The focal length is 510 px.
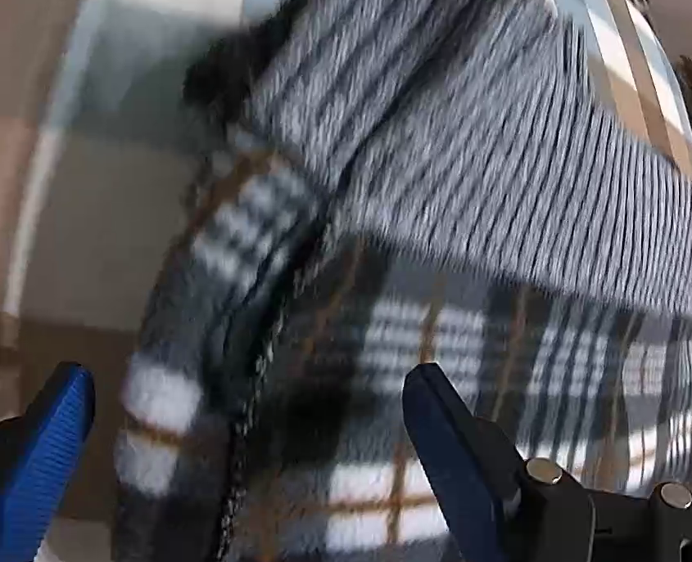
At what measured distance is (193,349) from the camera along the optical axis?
0.113m

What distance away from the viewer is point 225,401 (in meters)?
0.120

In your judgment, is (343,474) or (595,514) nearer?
(595,514)

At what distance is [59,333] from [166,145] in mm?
68

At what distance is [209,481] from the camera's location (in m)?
0.114

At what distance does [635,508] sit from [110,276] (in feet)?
0.469

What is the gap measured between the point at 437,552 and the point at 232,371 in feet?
0.316

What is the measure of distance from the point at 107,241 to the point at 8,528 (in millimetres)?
94

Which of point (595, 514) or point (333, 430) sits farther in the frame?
point (333, 430)

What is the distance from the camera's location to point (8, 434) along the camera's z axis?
75mm

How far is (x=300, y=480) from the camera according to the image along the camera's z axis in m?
0.132

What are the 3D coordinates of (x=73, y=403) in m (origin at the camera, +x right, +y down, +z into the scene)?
(-0.057, 0.028, 0.095)

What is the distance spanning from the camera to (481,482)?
0.269 ft

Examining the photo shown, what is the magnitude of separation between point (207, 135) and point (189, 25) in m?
0.046

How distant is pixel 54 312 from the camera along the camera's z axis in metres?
0.123

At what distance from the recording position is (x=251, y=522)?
0.122 metres

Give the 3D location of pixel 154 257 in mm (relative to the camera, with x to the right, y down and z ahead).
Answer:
(-56, -7, 142)

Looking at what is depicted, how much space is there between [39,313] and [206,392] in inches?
2.12

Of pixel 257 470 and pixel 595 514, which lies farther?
pixel 257 470

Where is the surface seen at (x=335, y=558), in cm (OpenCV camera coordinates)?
(0.0, 8.1, 13.3)

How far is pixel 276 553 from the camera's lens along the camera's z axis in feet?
0.408
